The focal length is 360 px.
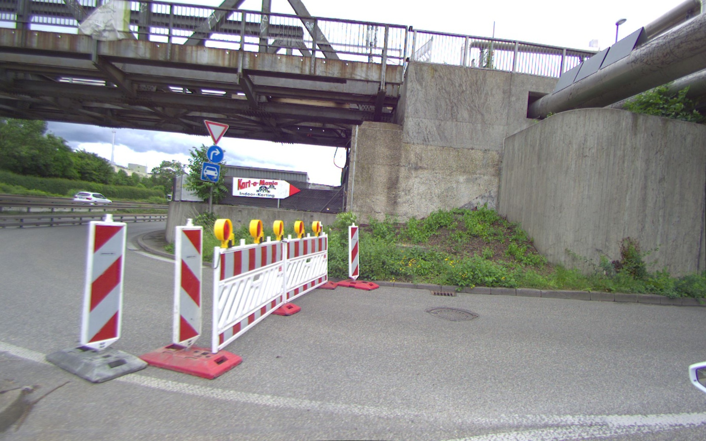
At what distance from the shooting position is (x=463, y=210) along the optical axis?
12.0 meters

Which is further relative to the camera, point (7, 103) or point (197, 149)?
point (7, 103)

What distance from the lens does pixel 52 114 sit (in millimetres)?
20363

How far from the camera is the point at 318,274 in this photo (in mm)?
7179

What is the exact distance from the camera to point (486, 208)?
11541 millimetres

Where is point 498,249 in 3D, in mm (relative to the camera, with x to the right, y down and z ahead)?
(3879, 694, 9853)

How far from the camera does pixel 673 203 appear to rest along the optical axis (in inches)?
365

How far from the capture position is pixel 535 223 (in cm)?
1020

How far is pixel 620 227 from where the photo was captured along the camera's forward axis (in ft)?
29.9

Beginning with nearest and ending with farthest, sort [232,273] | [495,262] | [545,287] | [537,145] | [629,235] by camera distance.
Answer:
1. [232,273]
2. [545,287]
3. [495,262]
4. [629,235]
5. [537,145]

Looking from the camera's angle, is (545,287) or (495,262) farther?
(495,262)

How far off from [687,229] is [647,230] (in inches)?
45.2

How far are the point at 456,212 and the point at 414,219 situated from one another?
56.2 inches

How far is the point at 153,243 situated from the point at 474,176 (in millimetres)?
11978

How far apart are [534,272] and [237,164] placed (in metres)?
21.6

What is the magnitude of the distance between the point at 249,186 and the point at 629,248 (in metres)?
11.3

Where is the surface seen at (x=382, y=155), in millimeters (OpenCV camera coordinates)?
(932, -2301, 12749)

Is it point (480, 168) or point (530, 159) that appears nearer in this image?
point (530, 159)

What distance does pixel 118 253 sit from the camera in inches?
137

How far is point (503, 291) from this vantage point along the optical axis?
24.5ft

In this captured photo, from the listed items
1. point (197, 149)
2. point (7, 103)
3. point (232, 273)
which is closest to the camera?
point (232, 273)

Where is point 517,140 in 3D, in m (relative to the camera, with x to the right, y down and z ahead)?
(5.20, -2.56, 11.64)

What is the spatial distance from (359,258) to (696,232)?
8.83 m
